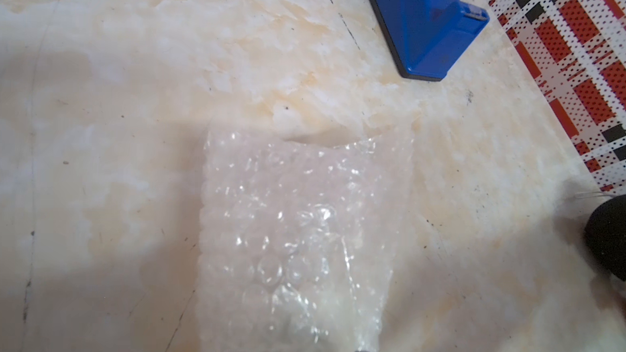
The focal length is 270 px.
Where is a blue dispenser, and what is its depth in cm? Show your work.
Pixel: (430, 25)
Opposite edges: (384, 35), (463, 2)
Span in pixels = sqrt((463 - 384)^2 + (35 - 2)^2) = 86 px
Physical span ≈ 7.6 cm
Distance from the camera = focal length * physical span / span in pixels = 270 * 7.6 / 86 = 23.9 cm
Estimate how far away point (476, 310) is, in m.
0.213
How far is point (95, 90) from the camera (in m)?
0.149
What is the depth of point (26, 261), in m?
0.115
